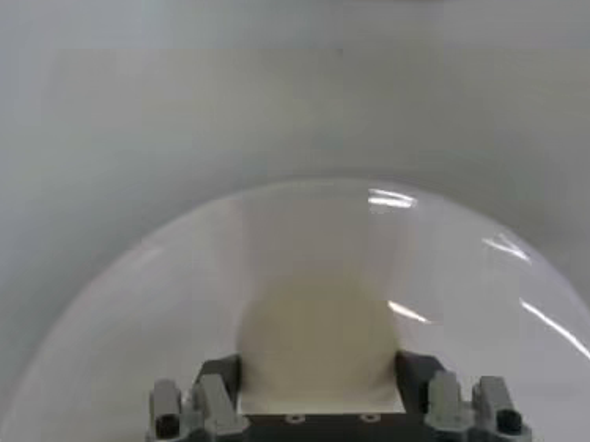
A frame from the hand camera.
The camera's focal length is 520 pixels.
Question: farther from camera: the spot at [420, 436] than the spot at [13, 430]?
Answer: nope

Question: Report the depth value at the spot at [576, 315]. I need it in m.
Answer: approximately 0.241 metres

Question: Can you measure the spot at [13, 430] to the spot at [416, 318]? I need it in m.
Answer: approximately 0.191 metres

